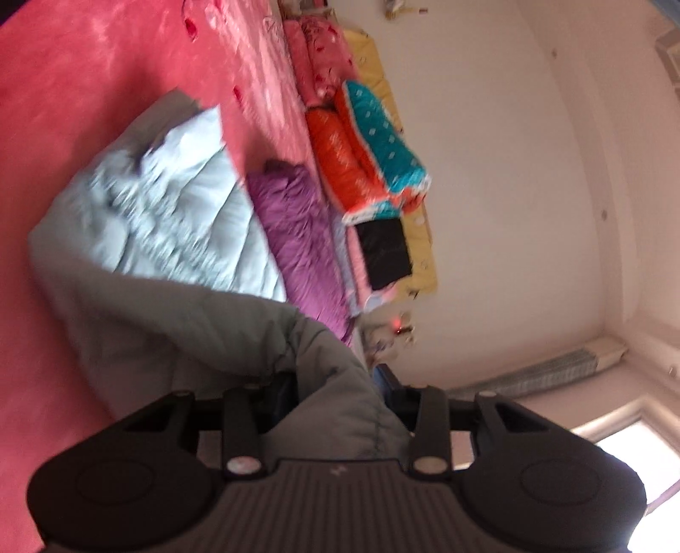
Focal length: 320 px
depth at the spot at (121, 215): 0.18m
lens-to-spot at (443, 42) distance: 1.69m
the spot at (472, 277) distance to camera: 1.97m
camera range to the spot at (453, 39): 1.68m
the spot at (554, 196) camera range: 1.79m
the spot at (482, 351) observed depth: 2.03m
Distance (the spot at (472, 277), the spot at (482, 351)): 0.52m
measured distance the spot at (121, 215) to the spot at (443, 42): 2.58m
